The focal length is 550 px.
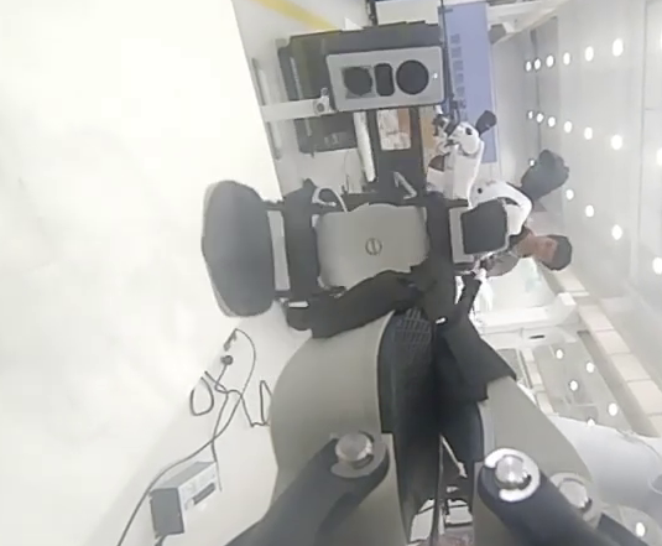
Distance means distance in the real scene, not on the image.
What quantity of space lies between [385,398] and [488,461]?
2.7 cm

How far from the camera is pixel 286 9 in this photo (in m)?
3.945

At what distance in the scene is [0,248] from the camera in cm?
37.3

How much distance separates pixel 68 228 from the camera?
0.433m

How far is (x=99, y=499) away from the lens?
40.6cm

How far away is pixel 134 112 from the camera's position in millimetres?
545

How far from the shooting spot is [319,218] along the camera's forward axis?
11.45 inches

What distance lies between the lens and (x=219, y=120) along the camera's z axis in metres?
0.725

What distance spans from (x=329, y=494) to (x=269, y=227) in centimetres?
20.1

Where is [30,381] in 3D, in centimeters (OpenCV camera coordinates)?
(-17.2, 7.0, 37.3)

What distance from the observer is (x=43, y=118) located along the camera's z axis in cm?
43.4

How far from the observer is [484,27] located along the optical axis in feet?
21.196

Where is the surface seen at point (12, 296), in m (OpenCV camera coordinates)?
(-0.179, 0.019, 0.375)

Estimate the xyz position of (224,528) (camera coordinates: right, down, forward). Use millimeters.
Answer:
(-345, 907, 1964)
